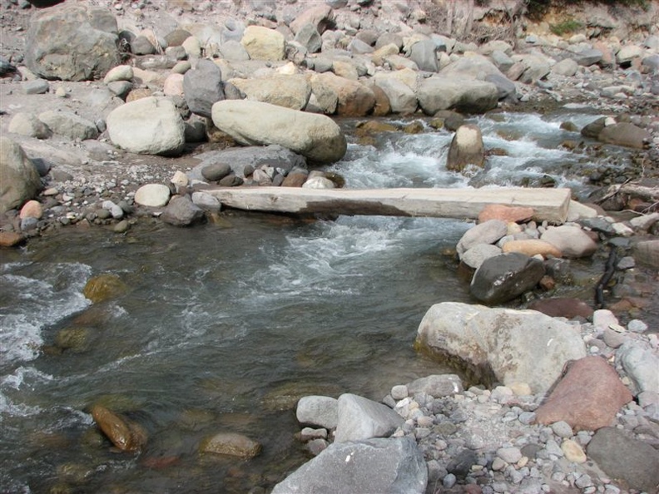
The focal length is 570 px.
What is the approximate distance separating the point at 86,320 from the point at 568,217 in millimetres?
6064

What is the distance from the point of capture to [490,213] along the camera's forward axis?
24.7 feet

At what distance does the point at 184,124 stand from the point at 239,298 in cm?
492

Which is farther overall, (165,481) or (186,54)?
(186,54)

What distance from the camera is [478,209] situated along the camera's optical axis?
767 cm

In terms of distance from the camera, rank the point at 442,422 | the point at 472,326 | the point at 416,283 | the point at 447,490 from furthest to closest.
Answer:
the point at 416,283, the point at 472,326, the point at 442,422, the point at 447,490

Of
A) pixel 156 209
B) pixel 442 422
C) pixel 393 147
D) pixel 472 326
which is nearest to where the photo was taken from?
pixel 442 422

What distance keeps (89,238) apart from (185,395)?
3.81 m

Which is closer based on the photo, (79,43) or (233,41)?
(79,43)

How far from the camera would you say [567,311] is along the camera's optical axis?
562cm

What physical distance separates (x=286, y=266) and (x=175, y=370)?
2349 mm

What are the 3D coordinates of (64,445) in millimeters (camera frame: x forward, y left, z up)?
(4133, 1913, -1433)

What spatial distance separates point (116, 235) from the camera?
25.5 ft

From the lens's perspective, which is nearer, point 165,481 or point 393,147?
point 165,481

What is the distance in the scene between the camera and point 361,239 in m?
7.87

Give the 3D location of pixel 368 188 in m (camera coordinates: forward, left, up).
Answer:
(9.26, -0.63, 0.95)

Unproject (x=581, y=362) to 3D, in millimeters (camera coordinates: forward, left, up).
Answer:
(4047, -1780, -815)

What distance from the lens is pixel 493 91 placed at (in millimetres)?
14094

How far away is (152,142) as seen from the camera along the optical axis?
381 inches

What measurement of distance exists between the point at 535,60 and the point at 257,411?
17741 mm

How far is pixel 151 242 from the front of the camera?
7.61m

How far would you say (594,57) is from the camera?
814 inches

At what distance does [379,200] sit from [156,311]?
342 centimetres
